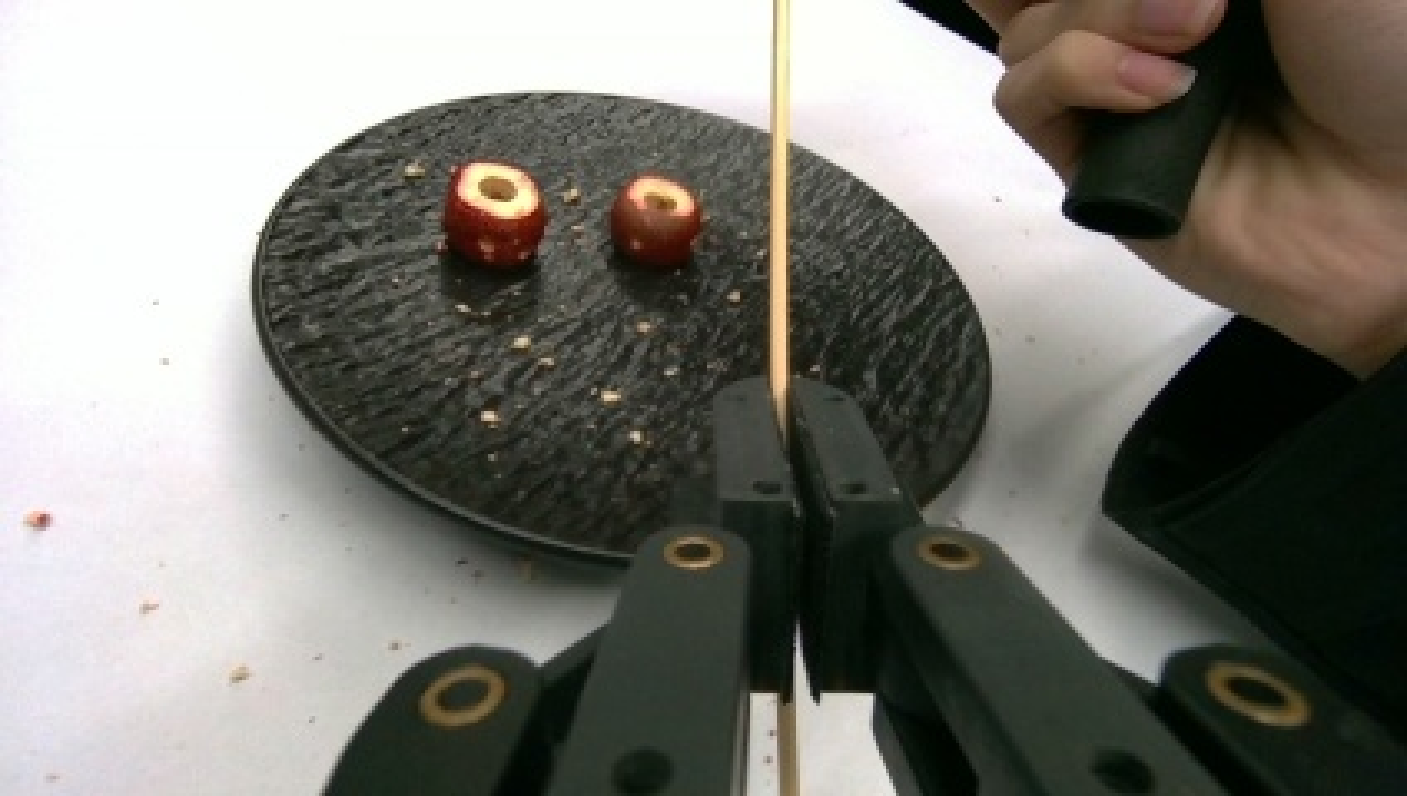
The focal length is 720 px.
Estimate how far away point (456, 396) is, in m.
0.173
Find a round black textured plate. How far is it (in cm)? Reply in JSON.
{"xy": [416, 339], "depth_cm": 18.4}
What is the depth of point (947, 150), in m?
0.372
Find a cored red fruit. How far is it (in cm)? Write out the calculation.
Position in the image: (496, 210)
Edges: (446, 201), (545, 226)
Span in pixels = sqrt((545 - 446)^2 + (226 - 201)^2) = 102 px
Actual span: about 2.8 cm
Distance from the camera = focal length * actual span / span in pixels = 720 * 2.8 / 102 = 19.8 cm
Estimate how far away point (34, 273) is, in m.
0.190
